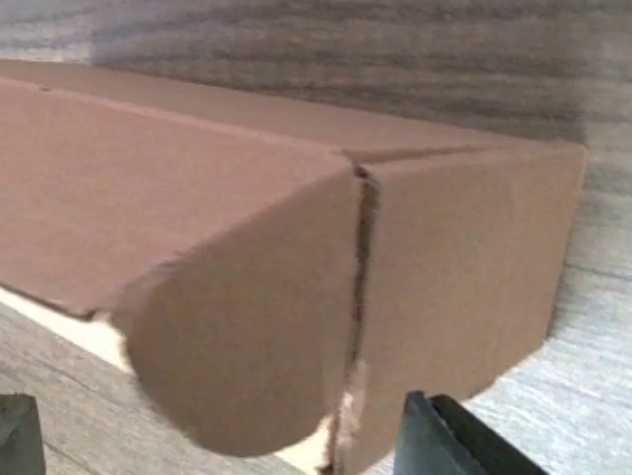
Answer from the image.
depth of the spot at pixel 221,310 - 0.093 meters.
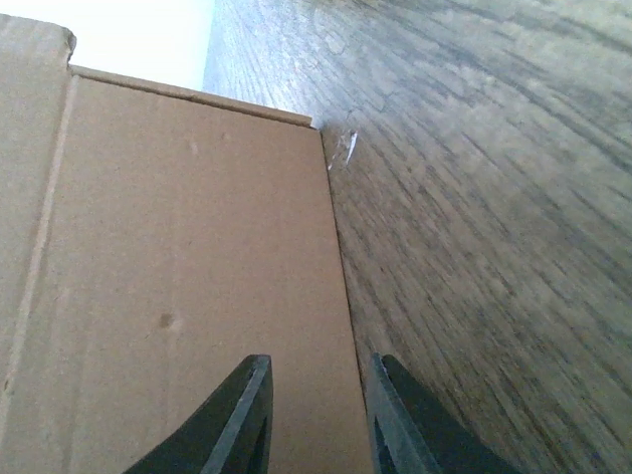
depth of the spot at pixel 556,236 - 0.068 meters.
